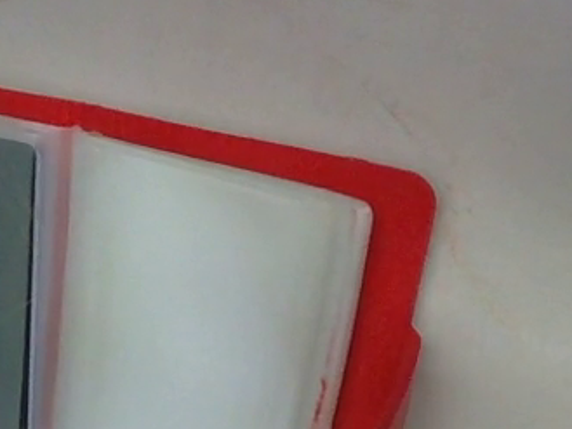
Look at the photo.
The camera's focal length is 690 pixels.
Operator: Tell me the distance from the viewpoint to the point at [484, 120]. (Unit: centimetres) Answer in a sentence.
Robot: The camera is separated from the point at [484, 120] by 13 cm.
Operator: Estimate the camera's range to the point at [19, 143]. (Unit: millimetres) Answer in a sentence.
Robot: The distance between the lens and the point at [19, 143] is 165 mm.
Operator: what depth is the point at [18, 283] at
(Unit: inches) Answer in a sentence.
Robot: The estimated depth of the point at [18, 283] from the camera is 7 in.
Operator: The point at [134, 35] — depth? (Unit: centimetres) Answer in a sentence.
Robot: The depth of the point at [134, 35] is 16 cm.
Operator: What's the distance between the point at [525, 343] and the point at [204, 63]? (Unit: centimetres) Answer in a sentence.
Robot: The straight-line distance between the point at [525, 343] and the point at [204, 63] is 9 cm.
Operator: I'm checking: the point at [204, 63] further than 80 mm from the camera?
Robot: yes
